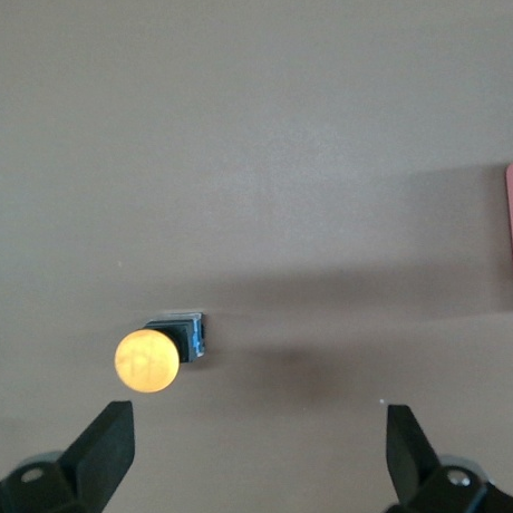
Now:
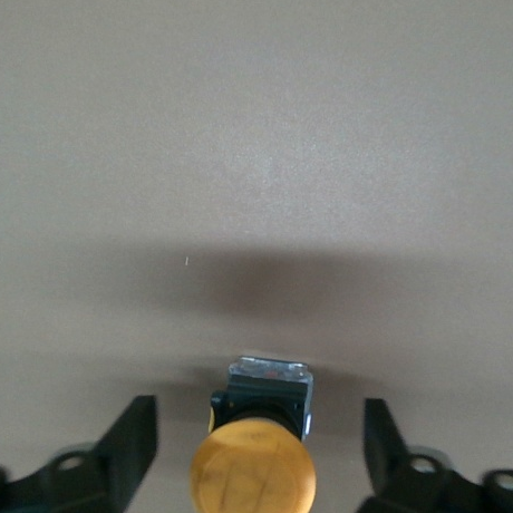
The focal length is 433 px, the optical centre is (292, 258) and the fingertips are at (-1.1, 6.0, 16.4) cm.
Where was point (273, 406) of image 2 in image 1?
[167, 329]
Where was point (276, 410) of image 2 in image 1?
[166, 331]
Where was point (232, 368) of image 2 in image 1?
[153, 319]
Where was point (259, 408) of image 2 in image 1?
[155, 329]
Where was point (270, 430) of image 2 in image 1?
[150, 332]
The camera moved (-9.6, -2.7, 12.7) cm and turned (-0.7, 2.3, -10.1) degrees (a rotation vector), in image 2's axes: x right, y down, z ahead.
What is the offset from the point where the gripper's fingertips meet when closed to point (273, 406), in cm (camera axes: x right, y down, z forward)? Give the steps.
Same point in image 1: (167, 329)
Lens distortion: small
Without the rotation = (167, 329) rotated by (0.7, -2.3, 10.1) degrees = (138, 300)
Shift in x = 138 - 273 = -135 px
Pixels from centre = 138 - 292 = -154 px
Depth = (focal length * move right - pixels from centre * move ahead) / shift = (433 * (-9.6) - (-154) * 12.7) / (-135) = (-4156.8 - (-1955.8)) / (-135) = -2201 / (-135) = 16.3 cm
Right of the camera = (x - centre x) * depth / focal length = (273 - 292) * 16.3 / 433 = -0.7 cm
Down from the camera = (y - centre y) * depth / focal length = (406 - 258) * 16.3 / 433 = 5.6 cm
From the fingertips = (right, down, depth) - fingertips = (-0.7, 5.6, 16.3) - (-1.1, 6.0, 16.4) = (0.4, -0.4, -0.1) cm
Would the fingertips close on that exact spot? yes
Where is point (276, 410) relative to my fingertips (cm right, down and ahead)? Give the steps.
Same point in image 1: (166, 331)
Lens distortion: small
Without the rotation = (166, 331) rotated by (0.7, -2.3, 10.1) degrees = (137, 302)
Shift in x = 137 - 276 = -139 px
Pixels from centre = 137 - 292 = -155 px
Depth = (focal length * move right - pixels from centre * move ahead) / shift = (433 * (-9.6) - (-155) * 12.7) / (-139) = (-4156.8 - (-1968.5)) / (-139) = -2188.3 / (-139) = 15.7 cm
Right of the camera = (x - centre x) * depth / focal length = (276 - 292) * 15.7 / 433 = -0.6 cm
Down from the camera = (y - centre y) * depth / focal length = (410 - 258) * 15.7 / 433 = 5.5 cm
From the fingertips = (right, down, depth) - fingertips = (-0.6, 5.5, 15.7) - (-1.1, 6.0, 16.4) = (0.5, -0.5, -0.7) cm
Would the fingertips close on that exact spot? yes
